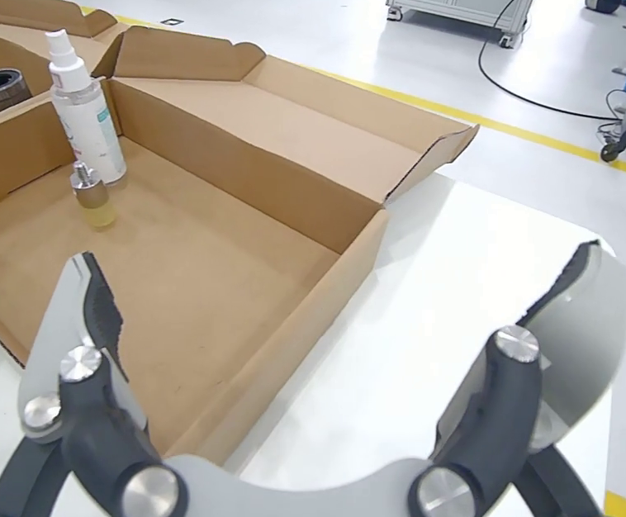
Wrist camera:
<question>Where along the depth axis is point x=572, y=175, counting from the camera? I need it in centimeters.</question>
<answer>154.0 cm.</answer>
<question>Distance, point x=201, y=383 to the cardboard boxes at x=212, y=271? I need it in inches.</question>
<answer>3.7 in.</answer>
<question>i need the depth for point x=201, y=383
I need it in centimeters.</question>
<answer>26.3 cm.</answer>
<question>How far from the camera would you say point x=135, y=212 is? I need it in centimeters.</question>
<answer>36.0 cm.</answer>
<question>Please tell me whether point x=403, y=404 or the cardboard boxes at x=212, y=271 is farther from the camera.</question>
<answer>The cardboard boxes at x=212, y=271.</answer>
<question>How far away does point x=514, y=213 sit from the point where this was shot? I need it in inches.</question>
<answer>15.1 in.</answer>
